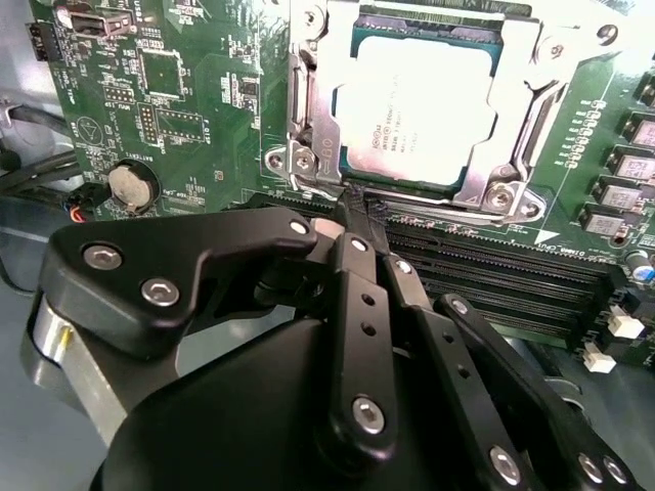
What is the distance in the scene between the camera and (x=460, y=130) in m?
0.126

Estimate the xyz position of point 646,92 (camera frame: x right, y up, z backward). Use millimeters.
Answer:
(90, 43, -113)

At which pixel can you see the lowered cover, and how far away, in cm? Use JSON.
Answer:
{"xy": [517, 60], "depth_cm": 11.2}

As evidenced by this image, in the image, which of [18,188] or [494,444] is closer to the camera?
[494,444]

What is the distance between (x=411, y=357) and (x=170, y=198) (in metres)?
0.134

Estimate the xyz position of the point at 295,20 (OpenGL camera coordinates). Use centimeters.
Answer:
(-0.9, 6.8, -12.3)

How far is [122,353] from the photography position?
6.8 cm

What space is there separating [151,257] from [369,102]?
83 millimetres

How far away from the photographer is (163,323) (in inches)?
2.64

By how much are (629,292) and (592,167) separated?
45 mm

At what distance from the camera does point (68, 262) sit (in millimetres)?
68

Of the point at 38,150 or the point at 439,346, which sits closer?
the point at 439,346

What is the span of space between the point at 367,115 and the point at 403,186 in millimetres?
30

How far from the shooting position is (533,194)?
13.8 cm

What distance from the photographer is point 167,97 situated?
15.3 centimetres

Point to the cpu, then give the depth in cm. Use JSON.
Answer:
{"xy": [409, 101], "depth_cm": 12.4}

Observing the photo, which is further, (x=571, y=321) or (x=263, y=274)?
(x=571, y=321)

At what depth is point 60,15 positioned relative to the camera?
13.3 cm

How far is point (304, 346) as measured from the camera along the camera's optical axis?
0.081 metres
